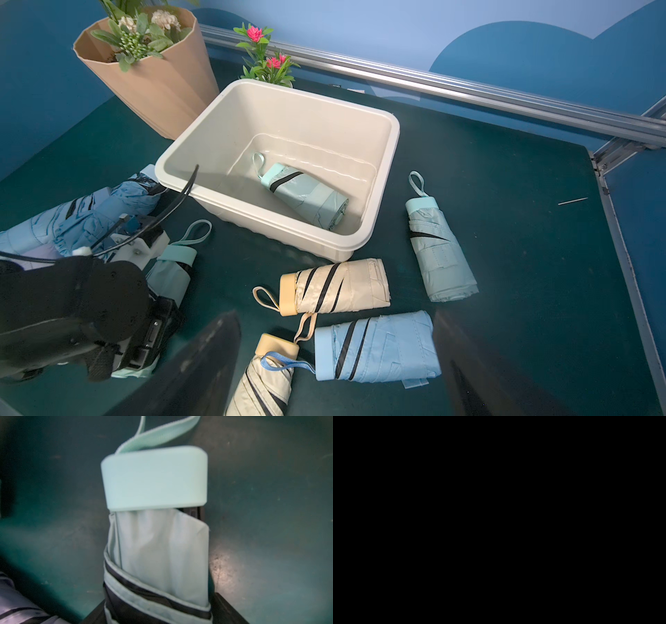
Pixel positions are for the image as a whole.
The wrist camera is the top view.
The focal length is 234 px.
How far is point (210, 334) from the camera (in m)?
0.079
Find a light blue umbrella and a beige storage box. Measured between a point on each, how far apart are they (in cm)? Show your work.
Light blue umbrella: at (378, 345), depth ≈ 30.6 cm
Beige storage box: at (392, 145), depth ≈ 34.0 cm
Gap in the image plane ≈ 25.5 cm
Depth gap = 34.0 − 30.6 = 3.4 cm
Total distance = √(gap in the image plane² + depth gap²) = √(25.5² + 3.4²) = 25.7 cm
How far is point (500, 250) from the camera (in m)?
0.405
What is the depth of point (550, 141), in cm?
53.7
